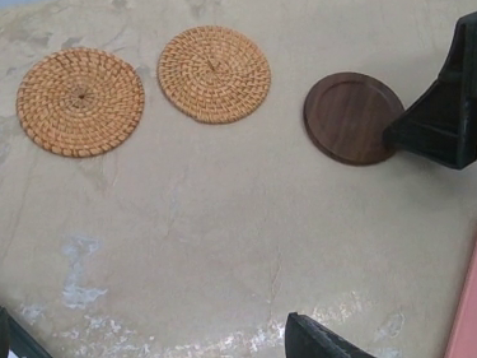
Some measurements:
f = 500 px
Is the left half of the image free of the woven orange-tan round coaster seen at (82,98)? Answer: no
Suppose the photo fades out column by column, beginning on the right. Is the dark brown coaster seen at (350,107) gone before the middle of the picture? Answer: yes
